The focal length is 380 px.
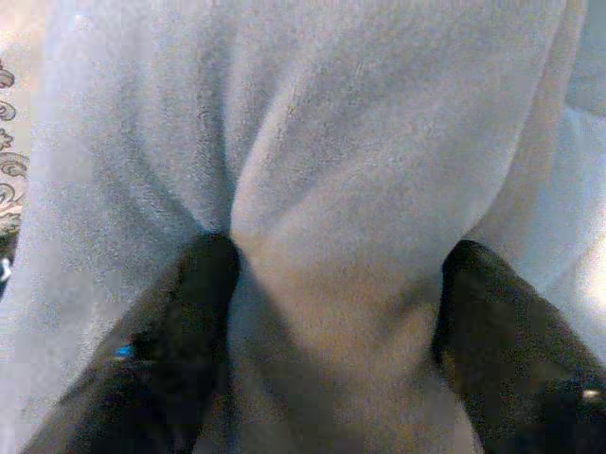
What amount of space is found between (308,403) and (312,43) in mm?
72

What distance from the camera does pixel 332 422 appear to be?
0.082 m

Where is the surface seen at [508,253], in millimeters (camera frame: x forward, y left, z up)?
(104, -56, -8)

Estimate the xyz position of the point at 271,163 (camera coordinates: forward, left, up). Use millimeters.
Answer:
(75, 6, 12)

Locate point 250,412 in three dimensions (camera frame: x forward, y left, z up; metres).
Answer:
(0.084, 0.011, -0.041)

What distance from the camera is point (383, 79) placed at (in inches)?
2.55

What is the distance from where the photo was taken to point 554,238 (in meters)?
0.116

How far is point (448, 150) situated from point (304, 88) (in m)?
0.028

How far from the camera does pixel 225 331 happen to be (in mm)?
82

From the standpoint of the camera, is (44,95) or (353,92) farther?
(44,95)

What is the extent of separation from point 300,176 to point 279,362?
1.59 inches

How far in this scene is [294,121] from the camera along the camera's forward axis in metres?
0.070

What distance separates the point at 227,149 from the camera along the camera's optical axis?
0.080 m

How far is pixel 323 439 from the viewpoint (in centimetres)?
8.2

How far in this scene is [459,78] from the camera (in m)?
0.065

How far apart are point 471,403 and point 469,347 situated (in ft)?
0.034

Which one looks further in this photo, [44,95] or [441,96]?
[44,95]

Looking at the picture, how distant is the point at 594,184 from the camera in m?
0.112

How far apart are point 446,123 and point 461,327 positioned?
0.041m

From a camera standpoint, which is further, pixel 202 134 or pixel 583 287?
pixel 583 287
